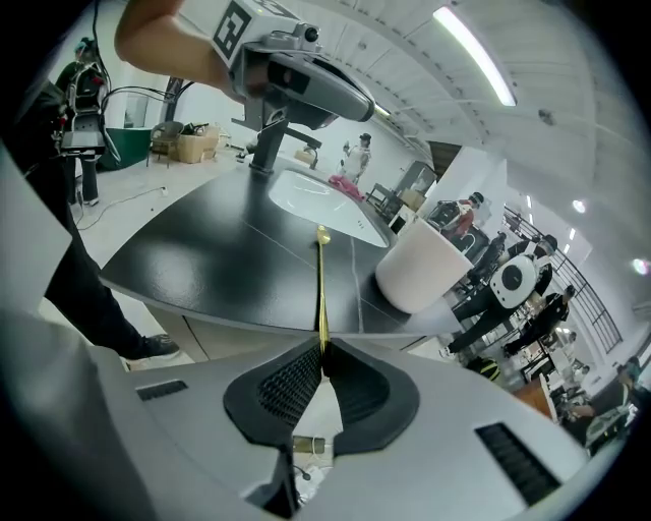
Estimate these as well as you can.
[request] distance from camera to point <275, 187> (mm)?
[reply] 291
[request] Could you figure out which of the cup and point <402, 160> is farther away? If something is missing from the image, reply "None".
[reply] point <402, 160>
